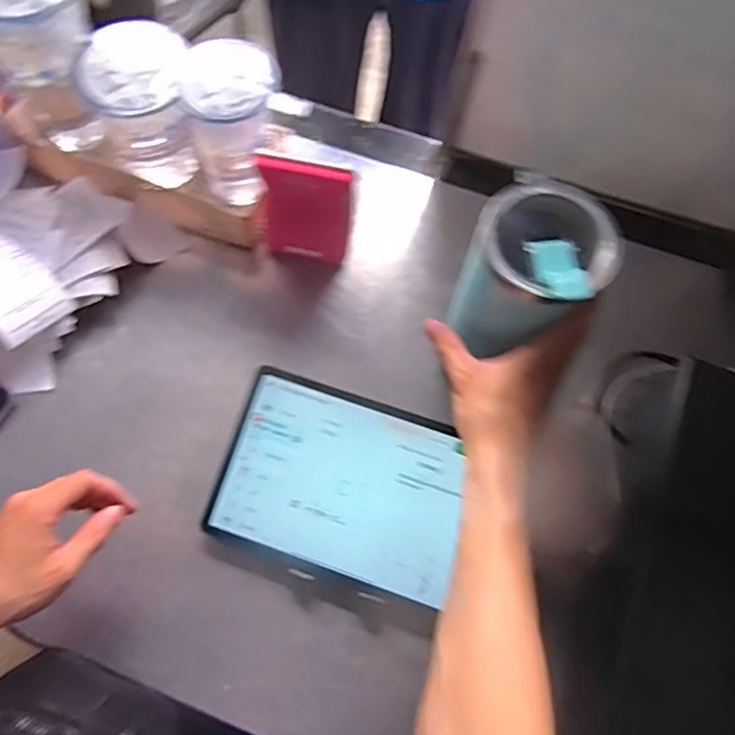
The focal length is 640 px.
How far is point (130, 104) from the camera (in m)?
0.625
